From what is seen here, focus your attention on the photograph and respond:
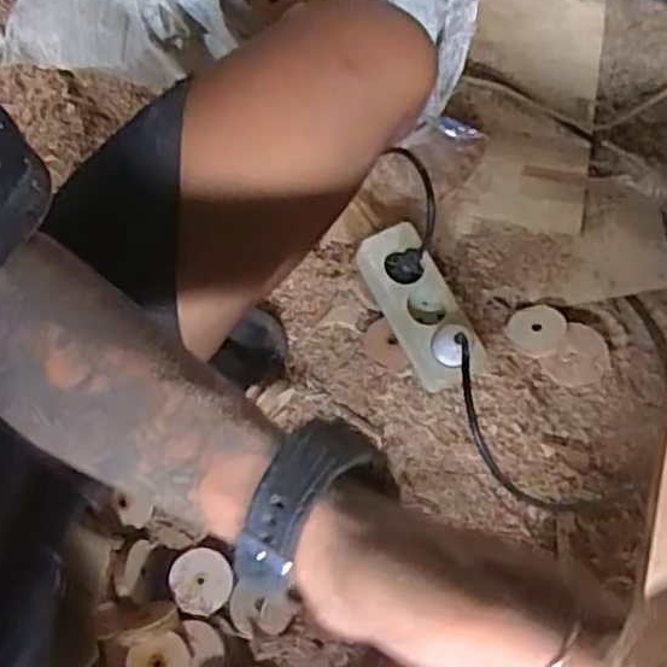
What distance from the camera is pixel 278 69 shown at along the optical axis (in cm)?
44.9

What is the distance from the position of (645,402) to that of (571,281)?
0.138 meters

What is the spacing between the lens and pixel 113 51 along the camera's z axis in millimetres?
783

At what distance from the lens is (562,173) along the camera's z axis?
83.7cm

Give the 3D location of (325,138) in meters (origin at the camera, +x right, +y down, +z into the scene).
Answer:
(-0.005, -0.115, 0.453)

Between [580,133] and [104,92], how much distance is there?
1.777 ft

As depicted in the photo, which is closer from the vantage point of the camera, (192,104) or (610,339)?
(192,104)

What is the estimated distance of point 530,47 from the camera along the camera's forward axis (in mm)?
916

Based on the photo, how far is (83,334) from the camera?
31.5cm

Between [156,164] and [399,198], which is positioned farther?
[399,198]

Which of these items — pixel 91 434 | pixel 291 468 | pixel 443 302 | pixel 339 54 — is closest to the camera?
pixel 291 468

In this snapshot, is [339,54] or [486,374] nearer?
[339,54]

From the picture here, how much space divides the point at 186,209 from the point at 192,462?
210 mm

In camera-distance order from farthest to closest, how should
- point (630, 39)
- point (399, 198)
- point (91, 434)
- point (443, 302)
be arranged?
point (630, 39) > point (399, 198) > point (443, 302) > point (91, 434)

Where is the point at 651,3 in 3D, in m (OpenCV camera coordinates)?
(0.381, -0.397, 0.953)

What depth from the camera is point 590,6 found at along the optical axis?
36.63 inches

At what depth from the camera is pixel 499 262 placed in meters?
0.795

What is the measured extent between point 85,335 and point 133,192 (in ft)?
0.567

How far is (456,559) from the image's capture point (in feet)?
0.794

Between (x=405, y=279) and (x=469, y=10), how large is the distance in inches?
10.06

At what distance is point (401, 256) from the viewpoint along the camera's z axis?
724 mm

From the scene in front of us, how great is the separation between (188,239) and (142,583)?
1.149ft

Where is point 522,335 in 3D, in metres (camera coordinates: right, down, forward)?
(0.183, 0.003, 0.756)
